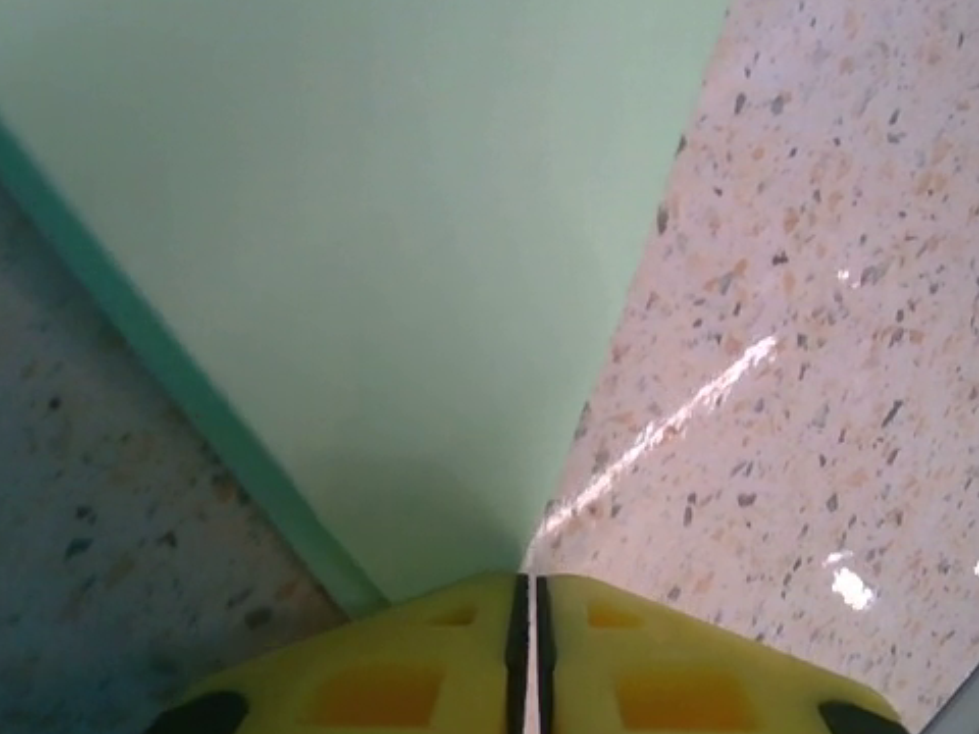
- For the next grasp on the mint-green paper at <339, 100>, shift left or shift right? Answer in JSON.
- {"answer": "left"}
